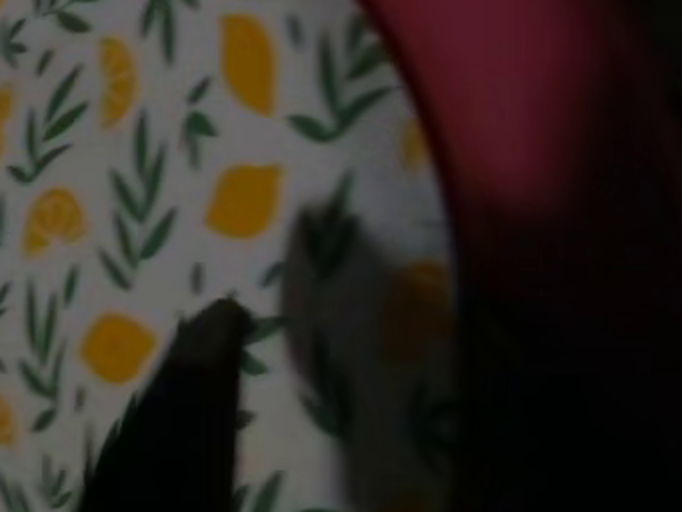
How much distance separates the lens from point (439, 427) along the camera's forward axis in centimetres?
10.5

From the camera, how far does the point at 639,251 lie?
0.287ft

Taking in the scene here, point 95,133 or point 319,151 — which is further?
point 95,133

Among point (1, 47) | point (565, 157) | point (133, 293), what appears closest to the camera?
point (565, 157)

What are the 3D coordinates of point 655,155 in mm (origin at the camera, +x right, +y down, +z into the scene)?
(32, -10, 85)

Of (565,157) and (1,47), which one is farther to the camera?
(1,47)

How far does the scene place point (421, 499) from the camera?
10.7 cm

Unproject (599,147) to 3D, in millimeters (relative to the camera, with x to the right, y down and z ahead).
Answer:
(27, -12, 89)

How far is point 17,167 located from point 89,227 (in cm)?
3.2

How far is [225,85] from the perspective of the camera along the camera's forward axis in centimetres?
13.0

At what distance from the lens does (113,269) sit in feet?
0.49

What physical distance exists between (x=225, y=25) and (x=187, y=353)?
5.8 cm

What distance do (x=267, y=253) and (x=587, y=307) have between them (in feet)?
0.17

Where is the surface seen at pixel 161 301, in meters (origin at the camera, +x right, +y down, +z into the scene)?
(-0.031, 0.008, 0.141)

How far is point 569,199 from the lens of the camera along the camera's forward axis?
93mm

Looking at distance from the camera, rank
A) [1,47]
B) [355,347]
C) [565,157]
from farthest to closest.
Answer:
[1,47]
[355,347]
[565,157]

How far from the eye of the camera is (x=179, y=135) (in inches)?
5.42

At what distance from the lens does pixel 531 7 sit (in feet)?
0.30

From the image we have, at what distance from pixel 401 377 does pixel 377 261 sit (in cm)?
1.6

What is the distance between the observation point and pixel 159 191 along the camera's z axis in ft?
0.46

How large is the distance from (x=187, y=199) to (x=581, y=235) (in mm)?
69

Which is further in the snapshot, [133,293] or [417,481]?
[133,293]

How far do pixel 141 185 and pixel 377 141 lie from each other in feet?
0.17
